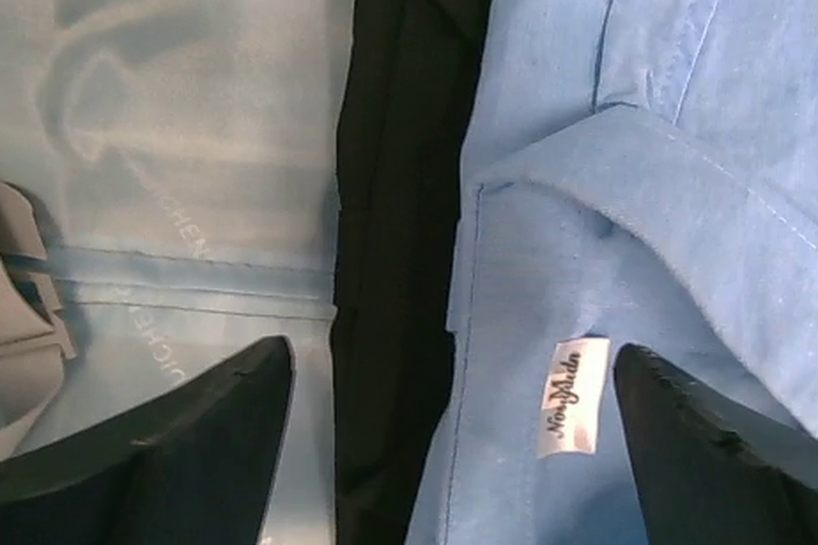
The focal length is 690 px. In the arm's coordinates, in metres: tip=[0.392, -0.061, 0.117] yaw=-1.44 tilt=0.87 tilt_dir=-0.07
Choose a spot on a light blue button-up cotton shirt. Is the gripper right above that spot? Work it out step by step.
Light blue button-up cotton shirt: pixel (746, 153)
Where the gripper would land: (418, 338)
Offset right in the picture ≈ 0.076 m
Offset up in the picture ≈ 0.050 m
Picture right, in the arm's axes = (cos(yaw), sin(yaw)) = (cos(-1.44), sin(-1.44)) = (0.130, -0.991)
Picture up, in the arm's axes = (-sin(yaw), cos(yaw)) = (0.991, 0.130)
Move = offset right × picture right + offset up × picture up = 0.076 × (0.130, -0.991) + 0.050 × (0.991, 0.130) = (0.059, -0.069) m
Target = tip + move = (0.392, -0.061) + (0.059, -0.069) = (0.451, -0.130) m
Length of the move = √(0.059² + (-0.069)²) = 0.091 m
Lined up (within 0.02 m)? 0.091 ≥ 0.02, so no
